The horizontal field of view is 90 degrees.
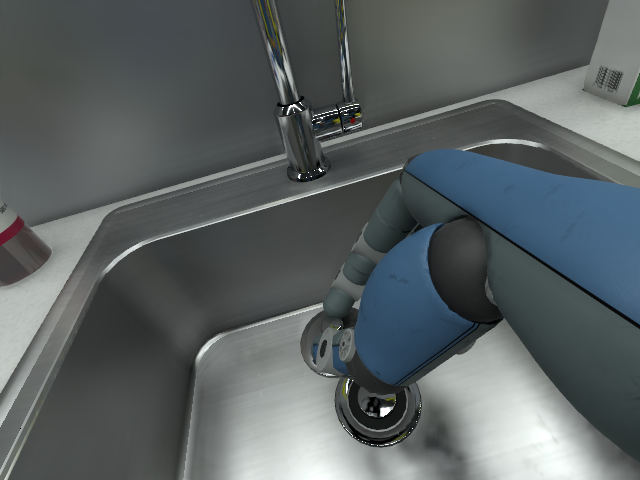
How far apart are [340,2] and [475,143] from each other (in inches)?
7.74

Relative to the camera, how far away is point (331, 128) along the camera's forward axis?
1.112 ft

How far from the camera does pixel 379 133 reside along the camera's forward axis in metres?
0.412

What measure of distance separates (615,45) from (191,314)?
22.40 inches

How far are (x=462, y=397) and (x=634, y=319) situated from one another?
310 millimetres

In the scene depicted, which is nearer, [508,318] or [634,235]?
[634,235]

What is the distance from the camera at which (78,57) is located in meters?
0.331

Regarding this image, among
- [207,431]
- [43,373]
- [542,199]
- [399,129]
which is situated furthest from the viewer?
[399,129]

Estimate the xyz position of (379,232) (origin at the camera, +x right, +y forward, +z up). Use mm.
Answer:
(42, 222, 5)

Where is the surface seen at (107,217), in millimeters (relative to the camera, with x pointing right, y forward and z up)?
(-269, 401, 28)

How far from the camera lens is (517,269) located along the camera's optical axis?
8.7cm

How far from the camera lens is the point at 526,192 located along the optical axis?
97 mm

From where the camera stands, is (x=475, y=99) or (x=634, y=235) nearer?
(x=634, y=235)

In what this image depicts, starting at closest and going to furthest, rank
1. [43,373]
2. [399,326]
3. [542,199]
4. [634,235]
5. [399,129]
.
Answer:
[634,235] → [542,199] → [399,326] → [43,373] → [399,129]

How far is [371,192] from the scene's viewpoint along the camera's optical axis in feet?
1.175

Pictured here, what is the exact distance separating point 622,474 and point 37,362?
18.70 inches

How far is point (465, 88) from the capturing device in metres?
0.428

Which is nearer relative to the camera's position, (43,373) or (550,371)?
(550,371)

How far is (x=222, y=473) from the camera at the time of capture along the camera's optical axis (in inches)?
12.52

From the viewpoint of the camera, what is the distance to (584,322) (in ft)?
0.224

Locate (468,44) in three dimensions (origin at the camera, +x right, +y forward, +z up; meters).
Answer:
(0.184, 0.393, 0.243)

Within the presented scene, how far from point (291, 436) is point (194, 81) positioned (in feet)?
1.327

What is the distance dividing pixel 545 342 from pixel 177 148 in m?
0.431
